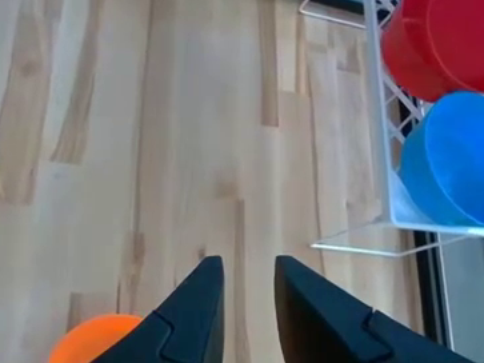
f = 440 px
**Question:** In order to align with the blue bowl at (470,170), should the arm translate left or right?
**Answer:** right

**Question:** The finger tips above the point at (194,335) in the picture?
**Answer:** yes

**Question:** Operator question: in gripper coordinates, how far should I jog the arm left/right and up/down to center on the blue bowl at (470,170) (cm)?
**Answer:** 22.1 right and 5.3 down

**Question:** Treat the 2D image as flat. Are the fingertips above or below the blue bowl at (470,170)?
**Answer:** below

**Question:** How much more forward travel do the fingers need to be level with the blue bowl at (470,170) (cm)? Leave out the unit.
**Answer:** 28.9

